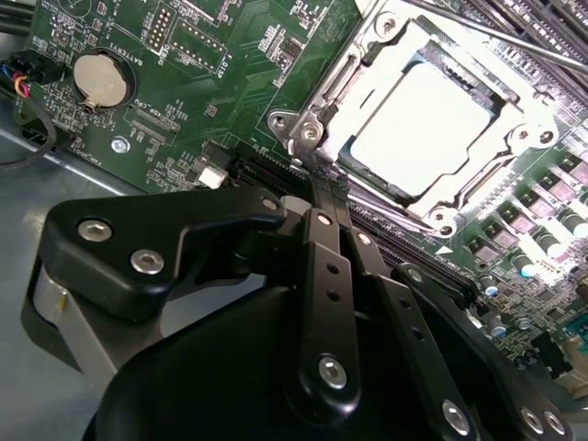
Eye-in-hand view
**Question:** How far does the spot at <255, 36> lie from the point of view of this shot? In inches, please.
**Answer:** around 5.2 inches

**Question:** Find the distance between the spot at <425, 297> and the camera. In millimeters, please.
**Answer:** around 108 millimeters

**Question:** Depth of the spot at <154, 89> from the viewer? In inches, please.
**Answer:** around 5.7 inches

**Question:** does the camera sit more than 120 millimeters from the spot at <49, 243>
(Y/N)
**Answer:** N

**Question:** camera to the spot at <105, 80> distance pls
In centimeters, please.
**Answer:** around 13.7 centimeters

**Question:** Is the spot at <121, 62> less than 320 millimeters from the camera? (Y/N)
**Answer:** Y

